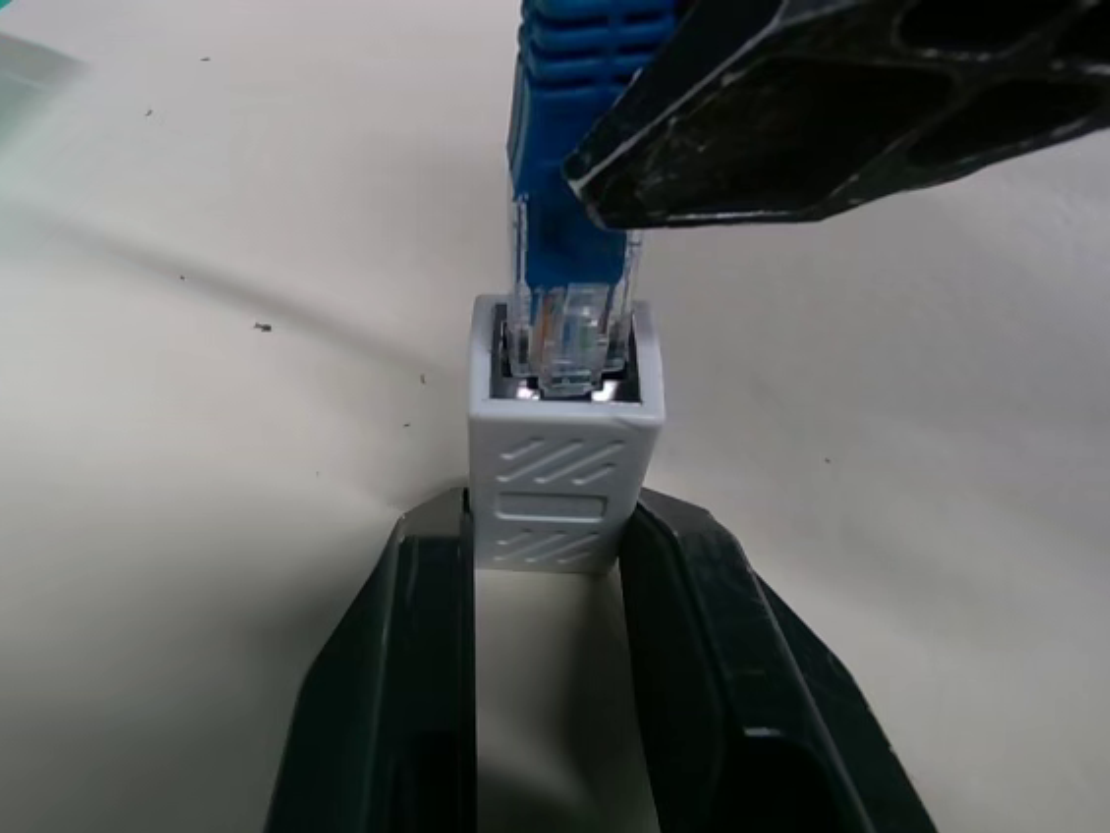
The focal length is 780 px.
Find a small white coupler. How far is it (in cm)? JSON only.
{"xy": [558, 462], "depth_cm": 8.4}
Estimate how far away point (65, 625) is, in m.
0.10
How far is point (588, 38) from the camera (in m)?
0.06
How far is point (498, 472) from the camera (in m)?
0.09
